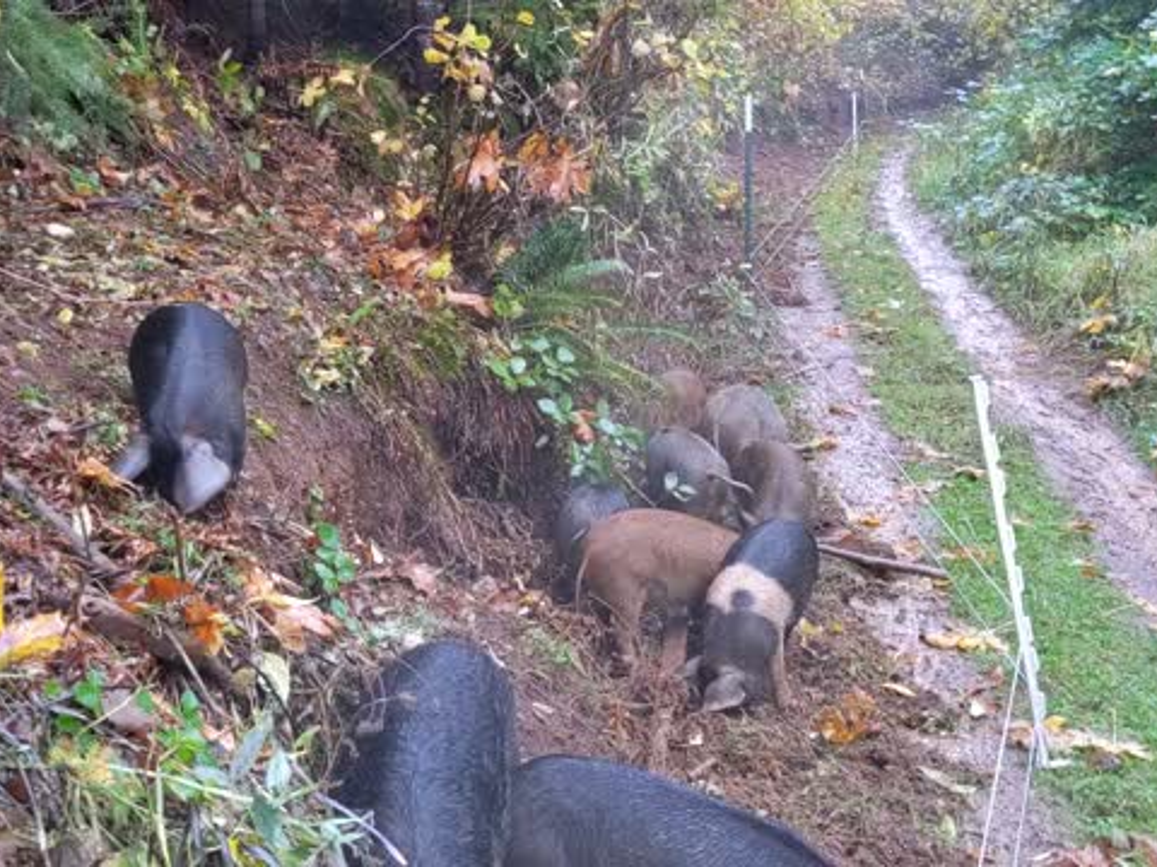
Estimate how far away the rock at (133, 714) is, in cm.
303.9
